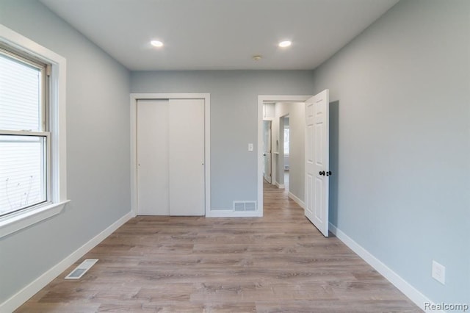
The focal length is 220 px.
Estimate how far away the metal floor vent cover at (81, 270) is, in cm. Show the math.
Edges: (64, 278), (98, 259)
Physical span ≈ 38.0 cm
Apparent span = sqrt((98 - 64)^2 + (278 - 259)^2) = 39 px
Depth = focal length * physical span / apparent span = 220 * 38.0 / 39 = 214.4 cm
